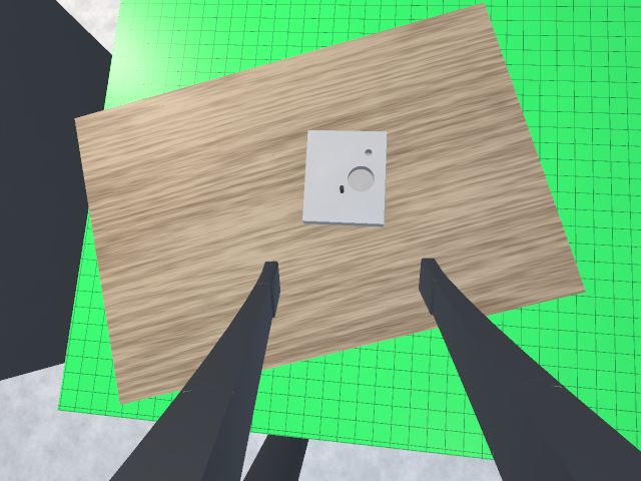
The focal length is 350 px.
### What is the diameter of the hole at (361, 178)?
31mm.

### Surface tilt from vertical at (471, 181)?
90°.

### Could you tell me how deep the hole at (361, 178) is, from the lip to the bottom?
11mm.

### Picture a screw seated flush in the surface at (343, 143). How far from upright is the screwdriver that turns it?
0°.

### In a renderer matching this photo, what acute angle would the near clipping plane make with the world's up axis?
82°.

